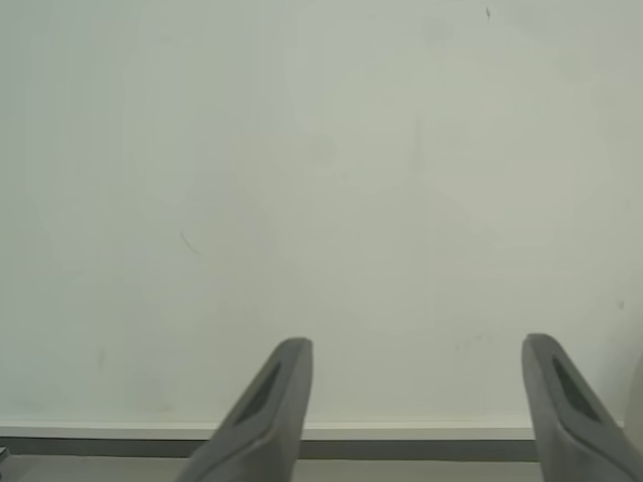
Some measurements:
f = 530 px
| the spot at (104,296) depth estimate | 80cm |
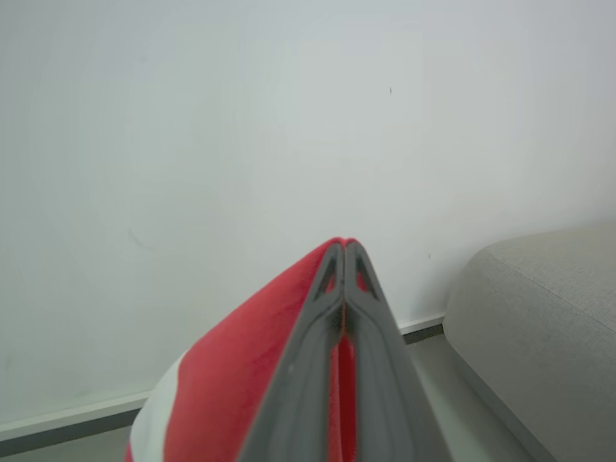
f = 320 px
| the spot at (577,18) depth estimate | 54cm |
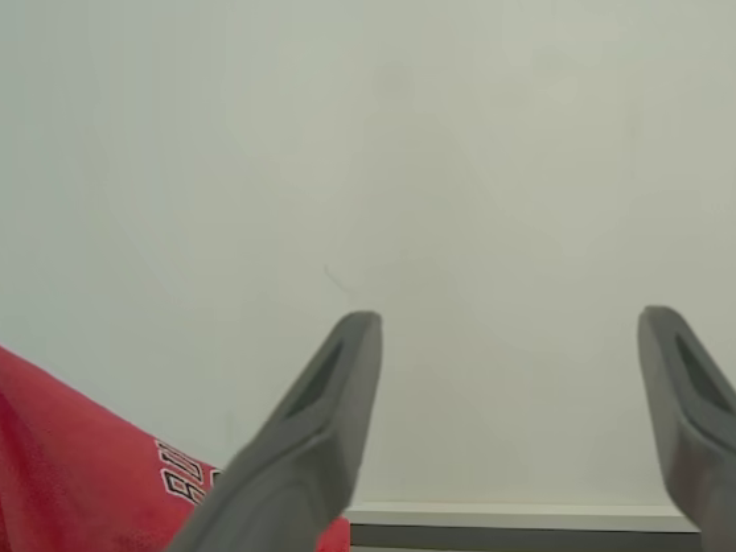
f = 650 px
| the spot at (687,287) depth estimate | 52cm |
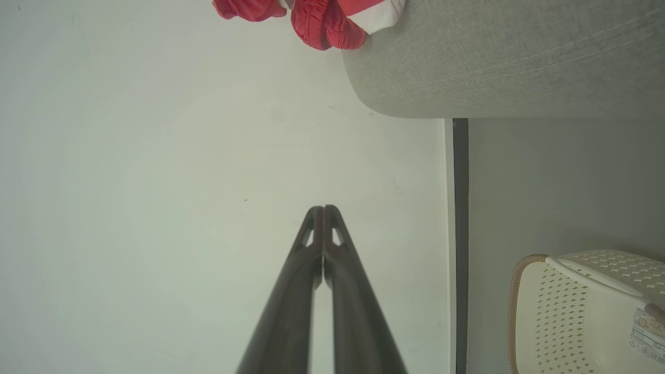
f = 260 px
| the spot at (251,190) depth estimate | 60cm |
